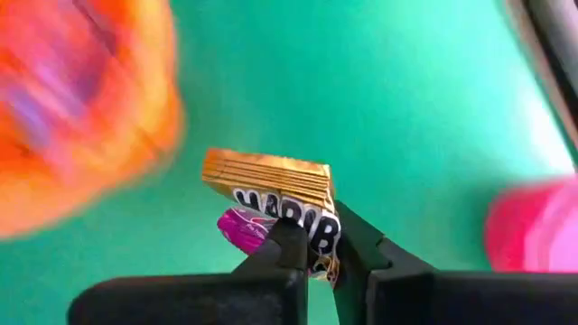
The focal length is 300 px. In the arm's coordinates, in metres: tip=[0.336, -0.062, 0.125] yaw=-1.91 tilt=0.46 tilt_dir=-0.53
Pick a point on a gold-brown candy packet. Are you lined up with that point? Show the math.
Gold-brown candy packet: at (269, 179)
Going straight down, the gripper lands at: (291, 201)
Error right in the image ≈ -0.020 m
Error up in the image ≈ 0.012 m
Image right, in the arm's axes = (cos(yaw), sin(yaw)) = (cos(-1.91), sin(-1.91)) = (-0.333, -0.943)
Image up, in the arm's axes = (-sin(yaw), cos(yaw)) = (0.943, -0.333)
Move = error right × image right + error up × image up = -0.020 × (-0.333, -0.943) + 0.012 × (0.943, -0.333) = (0.018, 0.015) m
Target = tip + move = (0.336, -0.062) + (0.018, 0.015) = (0.354, -0.047) m
Length of the move = √(0.018² + 0.015²) = 0.023 m
Lined up (within 0.02 m)? 0.023 ≥ 0.02, so no
